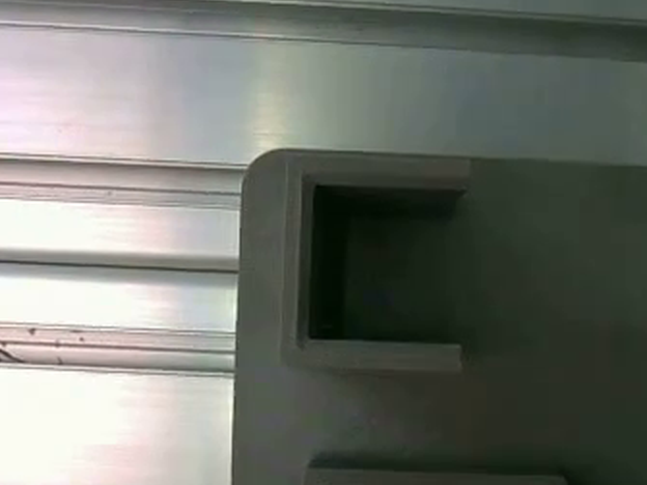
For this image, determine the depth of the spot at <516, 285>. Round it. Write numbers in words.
Seventeen centimetres

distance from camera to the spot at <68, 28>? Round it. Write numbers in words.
Nineteen centimetres

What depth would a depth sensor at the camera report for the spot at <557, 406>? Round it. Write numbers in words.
Seventeen centimetres

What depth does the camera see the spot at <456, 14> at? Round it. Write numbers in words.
Nineteen centimetres

